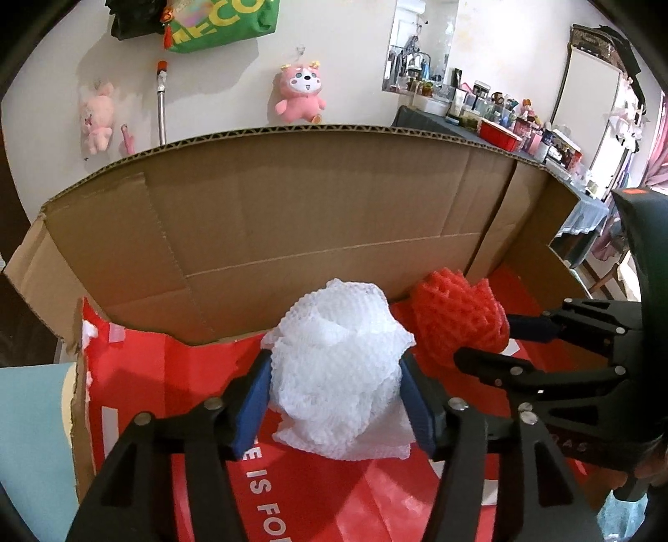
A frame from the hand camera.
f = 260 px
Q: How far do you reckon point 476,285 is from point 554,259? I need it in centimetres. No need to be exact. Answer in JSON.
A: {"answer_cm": 10}
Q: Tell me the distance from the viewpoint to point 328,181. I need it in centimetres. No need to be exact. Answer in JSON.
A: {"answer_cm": 11}
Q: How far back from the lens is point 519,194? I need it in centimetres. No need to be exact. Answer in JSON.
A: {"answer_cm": 15}
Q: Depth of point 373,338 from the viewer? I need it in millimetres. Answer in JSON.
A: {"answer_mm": 108}
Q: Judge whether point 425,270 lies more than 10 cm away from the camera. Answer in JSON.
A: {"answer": true}
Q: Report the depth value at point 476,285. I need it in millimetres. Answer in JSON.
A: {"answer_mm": 162}
